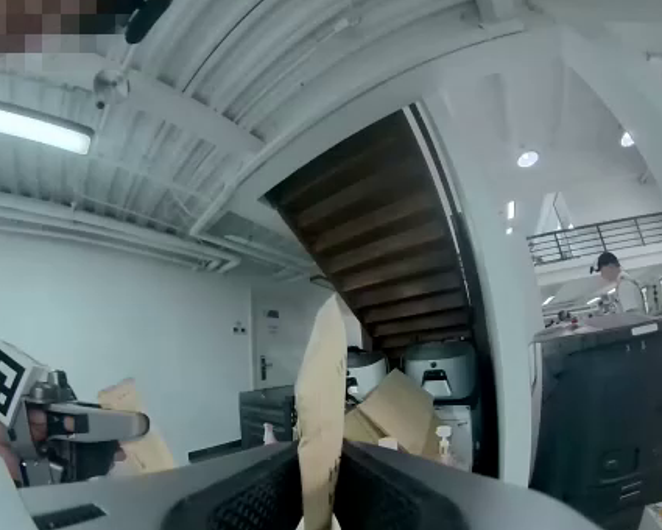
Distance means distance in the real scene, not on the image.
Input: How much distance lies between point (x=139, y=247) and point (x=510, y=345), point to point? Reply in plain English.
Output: Somewhere around 10.0 ft.
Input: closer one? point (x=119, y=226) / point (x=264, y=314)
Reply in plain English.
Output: Point (x=119, y=226).
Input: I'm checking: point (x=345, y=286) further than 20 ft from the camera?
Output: No
